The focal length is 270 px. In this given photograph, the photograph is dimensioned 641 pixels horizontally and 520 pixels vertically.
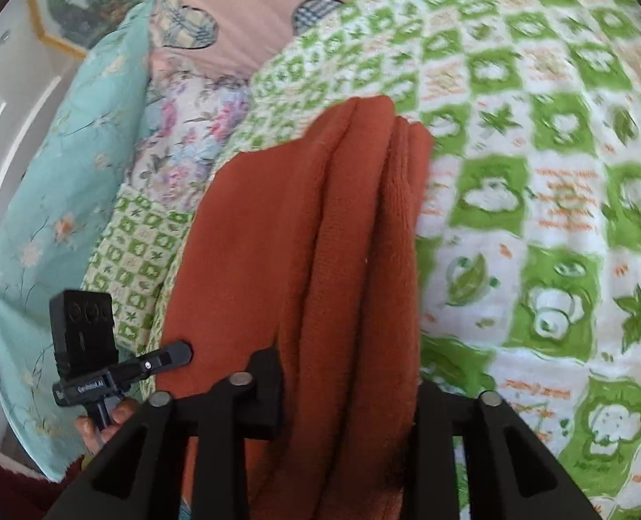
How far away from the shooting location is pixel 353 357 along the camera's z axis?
88 millimetres

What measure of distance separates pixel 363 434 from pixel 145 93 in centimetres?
75.3

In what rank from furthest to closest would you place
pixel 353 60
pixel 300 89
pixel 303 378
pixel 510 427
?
pixel 300 89, pixel 353 60, pixel 303 378, pixel 510 427

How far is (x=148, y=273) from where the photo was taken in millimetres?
496

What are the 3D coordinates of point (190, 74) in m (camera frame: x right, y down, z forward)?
(-0.309, -0.444, 0.481)

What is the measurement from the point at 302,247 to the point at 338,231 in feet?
0.05

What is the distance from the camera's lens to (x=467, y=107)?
13.3 cm

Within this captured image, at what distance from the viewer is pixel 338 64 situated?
26.3 cm

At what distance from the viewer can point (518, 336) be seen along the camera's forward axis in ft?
0.27

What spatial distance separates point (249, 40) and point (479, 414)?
1.887 ft

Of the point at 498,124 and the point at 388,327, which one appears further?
the point at 498,124

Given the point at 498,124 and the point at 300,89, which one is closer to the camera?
the point at 498,124

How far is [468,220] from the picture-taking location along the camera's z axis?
0.12 m

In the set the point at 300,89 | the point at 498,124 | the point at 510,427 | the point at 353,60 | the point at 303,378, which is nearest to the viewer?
the point at 510,427

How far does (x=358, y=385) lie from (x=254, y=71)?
0.60 metres

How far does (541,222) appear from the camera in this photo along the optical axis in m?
0.09

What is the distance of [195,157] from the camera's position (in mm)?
528

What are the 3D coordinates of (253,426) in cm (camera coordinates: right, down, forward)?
(-2.1, 5.2, 7.1)

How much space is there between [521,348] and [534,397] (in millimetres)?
21

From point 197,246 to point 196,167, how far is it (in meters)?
0.40

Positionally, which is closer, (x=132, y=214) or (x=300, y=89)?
(x=300, y=89)

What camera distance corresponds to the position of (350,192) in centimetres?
10.4

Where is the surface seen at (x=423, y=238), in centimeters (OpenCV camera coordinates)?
(5.2, -1.1, 13.2)
